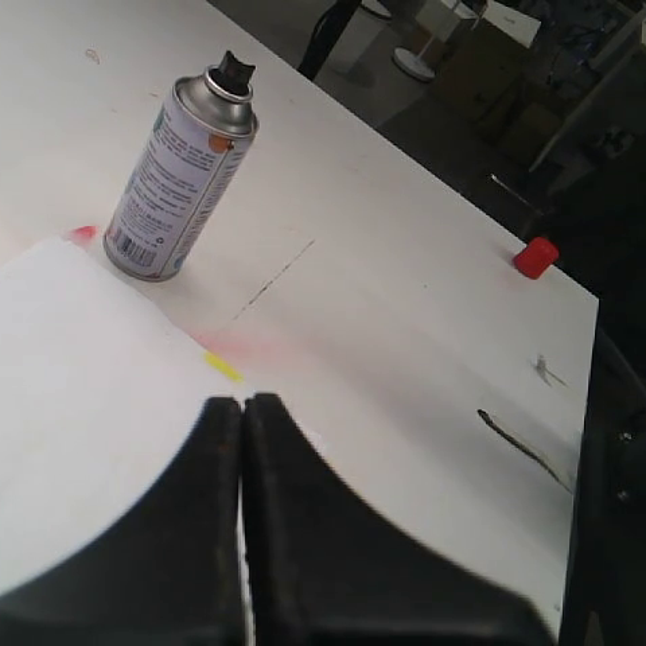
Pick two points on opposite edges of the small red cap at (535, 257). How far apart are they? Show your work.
Real span ~ 3.5 cm
Edges: (524, 246), (547, 269)
Span in the image = sqrt((547 - 524)**2 + (269 - 246)**2) = 33 px
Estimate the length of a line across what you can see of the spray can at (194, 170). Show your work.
Real span ~ 5.6 cm
Edges: (145, 146), (226, 186)
Span in the image = sqrt((226 - 145)**2 + (186 - 146)**2) = 90 px
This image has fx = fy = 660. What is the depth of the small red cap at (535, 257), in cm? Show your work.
Depth = focal length * real span / span in the image = 660 * 3.5 / 33 = 70.0 cm
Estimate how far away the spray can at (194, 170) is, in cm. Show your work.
Depth = focal length * real span / span in the image = 660 * 5.6 / 90 = 41.1 cm
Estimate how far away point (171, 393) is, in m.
0.406
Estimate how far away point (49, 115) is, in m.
0.549
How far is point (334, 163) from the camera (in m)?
0.723
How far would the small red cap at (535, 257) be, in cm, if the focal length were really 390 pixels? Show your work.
Depth = focal length * real span / span in the image = 390 * 3.5 / 33 = 41.4 cm
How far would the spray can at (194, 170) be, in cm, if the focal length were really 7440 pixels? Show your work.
Depth = focal length * real span / span in the image = 7440 * 5.6 / 90 = 462.9 cm
